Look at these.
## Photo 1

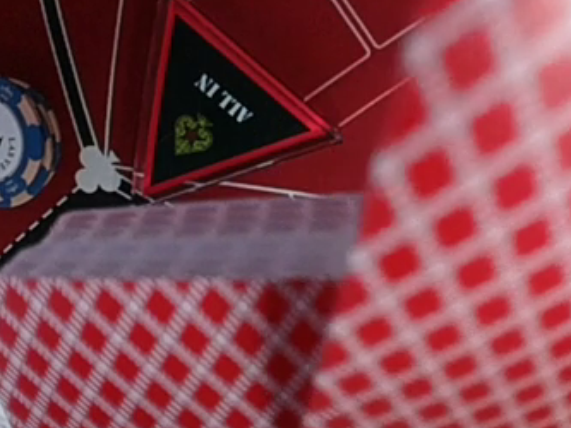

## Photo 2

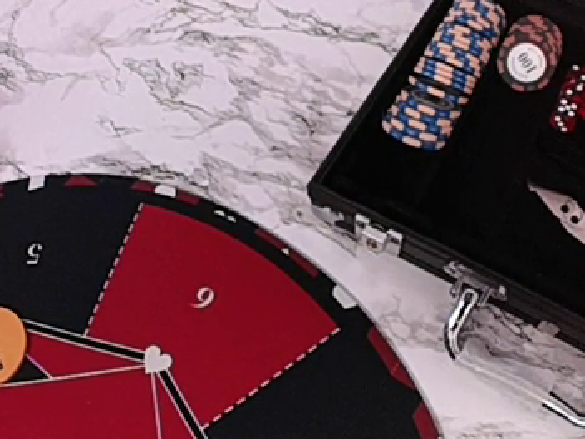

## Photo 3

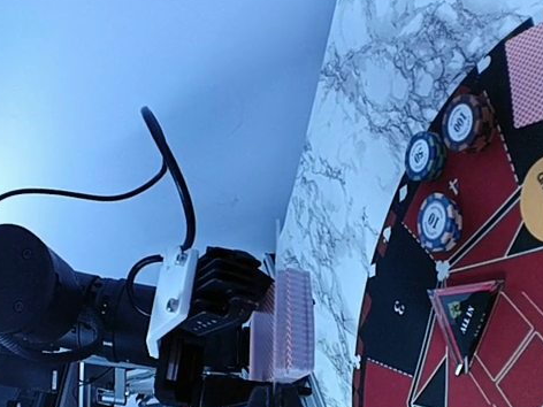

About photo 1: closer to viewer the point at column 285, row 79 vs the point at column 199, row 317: the point at column 199, row 317
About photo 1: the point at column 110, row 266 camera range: 4.2 centimeters
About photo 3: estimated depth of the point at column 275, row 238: 76.9 centimeters
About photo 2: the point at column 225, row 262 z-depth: 32.1 centimeters
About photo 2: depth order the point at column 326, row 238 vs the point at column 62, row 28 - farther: the point at column 62, row 28
